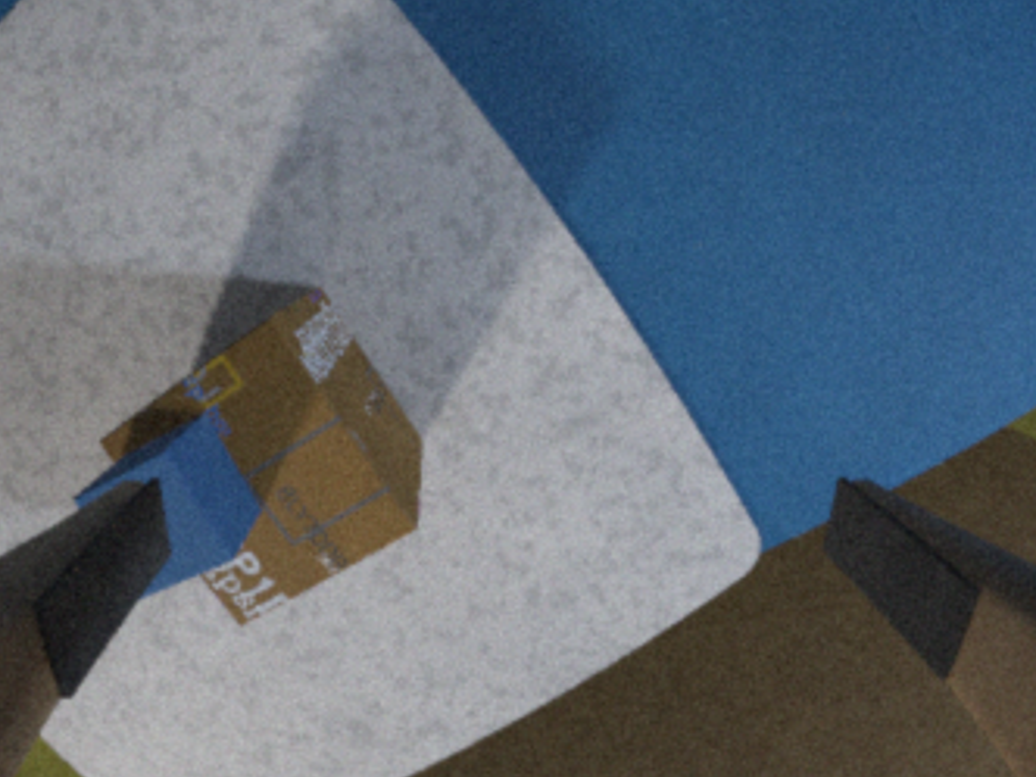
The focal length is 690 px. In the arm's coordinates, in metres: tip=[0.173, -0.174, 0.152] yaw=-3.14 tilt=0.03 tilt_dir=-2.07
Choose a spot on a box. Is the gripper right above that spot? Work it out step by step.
Box: pixel (298, 450)
Going straight down, the gripper lands at: (462, 328)
Error right in the picture ~ -0.053 m
Error up in the picture ~ -0.023 m
Picture right, in the arm's axes = (cos(yaw), sin(yaw)) = (cos(-3.14), sin(-3.14)) = (-1.000, -0.002)
Picture up, in the arm's axes = (-sin(yaw), cos(yaw)) = (0.002, -1.000)
Move = error right * picture right + error up * picture up = -0.053 * (-1.000, -0.002) + (-0.023) * (0.002, -1.000) = (0.053, 0.023) m
Target = tip + move = (0.173, -0.174) + (0.053, 0.023) = (0.226, -0.151) m
Distance to move = sqrt(0.053**2 + 0.023**2) = 0.058 m
Lined up (within 0.02 m)? 0.058 >= 0.02, so no
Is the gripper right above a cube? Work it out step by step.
Cube: pixel (191, 497)
Going straight down, the gripper lands at: (462, 328)
Error right in the picture ~ -0.075 m
Error up in the picture ~ -0.025 m
Picture right, in the arm's axes = (cos(yaw), sin(yaw)) = (cos(-3.14), sin(-3.14)) = (-1.000, -0.002)
Picture up, in the arm's axes = (-sin(yaw), cos(yaw)) = (0.002, -1.000)
Move = error right * picture right + error up * picture up = -0.075 * (-1.000, -0.002) + (-0.025) * (0.002, -1.000) = (0.075, 0.025) m
Target = tip + move = (0.173, -0.174) + (0.075, 0.025) = (0.248, -0.149) m
Distance to move = sqrt(0.075**2 + 0.025**2) = 0.079 m
Lined up (within 0.02 m)? 0.079 >= 0.02, so no
